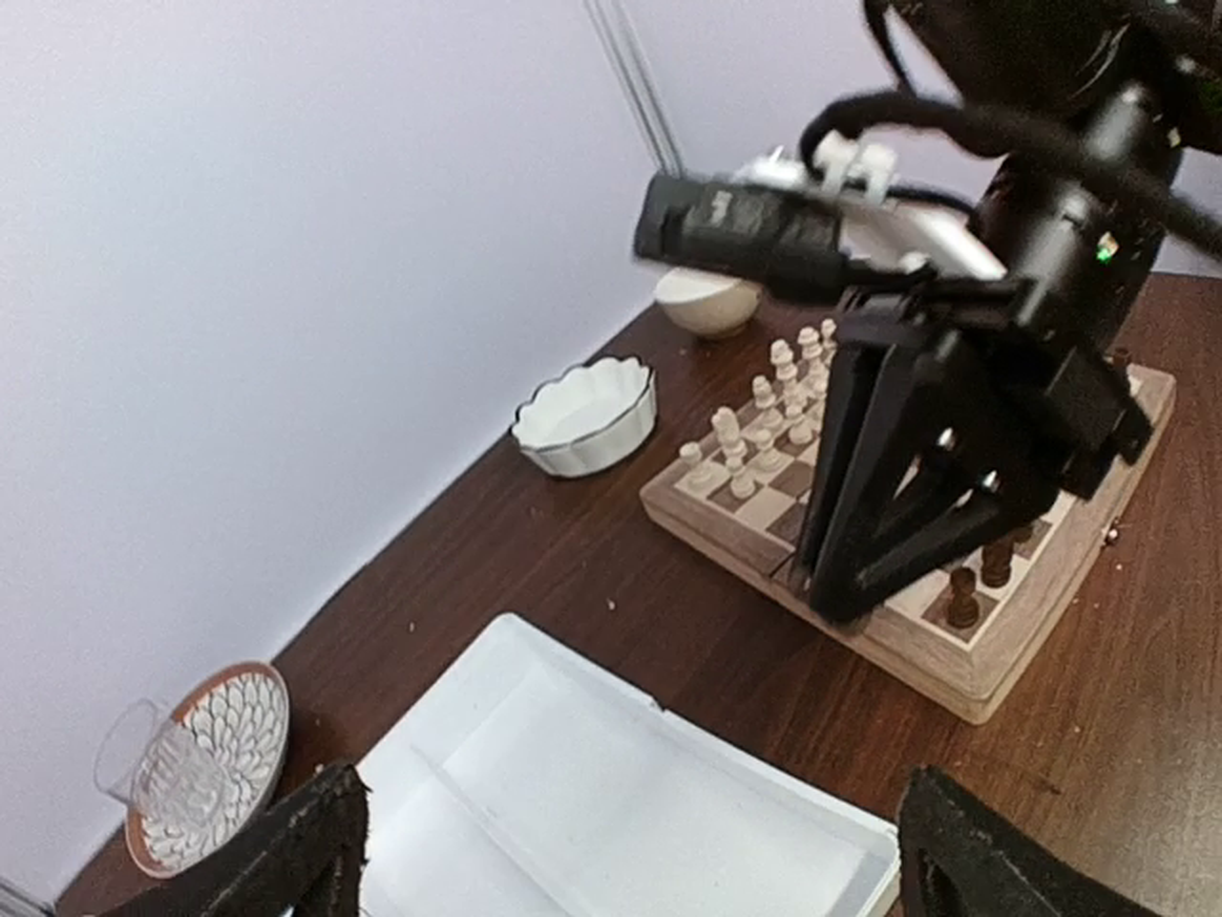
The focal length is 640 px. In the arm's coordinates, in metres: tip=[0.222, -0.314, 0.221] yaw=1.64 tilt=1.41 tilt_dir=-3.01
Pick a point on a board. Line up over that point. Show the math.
Board: pixel (965, 669)
Spot straight below the gripper: below the image
Error right in the image ≈ 0.094 m
Error up in the image ≈ 0.123 m
Image right, in the arm's axes = (cos(yaw), sin(yaw)) = (cos(1.64), sin(1.64)) = (-0.069, 0.998)
Image up, in the arm's axes = (-sin(yaw), cos(yaw)) = (-0.998, -0.069)
Move = error right · image right + error up · image up = 0.094 · (-0.069, 0.998) + 0.123 · (-0.998, -0.069) = (-0.129, 0.085) m
Target = tip + move = (0.222, -0.314) + (-0.129, 0.085) = (0.093, -0.229) m
Length of the move = √((-0.129)² + 0.085²) = 0.154 m
Already lined up (within 0.02 m)? 0.154 ≥ 0.02, so no
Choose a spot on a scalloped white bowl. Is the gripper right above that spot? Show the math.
Scalloped white bowl: pixel (566, 447)
Spot straight below the gripper: below the image
Error right in the image ≈ -0.120 m
Error up in the image ≈ 0.402 m
Image right, in the arm's axes = (cos(yaw), sin(yaw)) = (cos(1.64), sin(1.64)) = (-0.069, 0.998)
Image up, in the arm's axes = (-sin(yaw), cos(yaw)) = (-0.998, -0.069)
Move = error right · image right + error up · image up = -0.120 · (-0.069, 0.998) + 0.402 · (-0.998, -0.069) = (-0.393, -0.147) m
Target = tip + move = (0.222, -0.314) + (-0.393, -0.147) = (-0.171, -0.461) m
Length of the move = √((-0.393)² + (-0.147)²) = 0.420 m
Lined up (within 0.02 m)? 0.420 ≥ 0.02, so no
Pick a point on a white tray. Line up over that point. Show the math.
White tray: pixel (537, 788)
Spot straight below the gripper: below the image
Error right in the image ≈ -0.139 m
Error up in the image ≈ 0.128 m
Image right, in the arm's axes = (cos(yaw), sin(yaw)) = (cos(1.64), sin(1.64)) = (-0.069, 0.998)
Image up, in the arm's axes = (-sin(yaw), cos(yaw)) = (-0.998, -0.069)
Move = error right · image right + error up · image up = -0.139 · (-0.069, 0.998) + 0.128 · (-0.998, -0.069) = (-0.118, -0.148) m
Target = tip + move = (0.222, -0.314) + (-0.118, -0.148) = (0.104, -0.462) m
Length of the move = √((-0.118)² + (-0.148)²) = 0.189 m
Already lined up (within 0.02 m)? 0.189 ≥ 0.02, so no
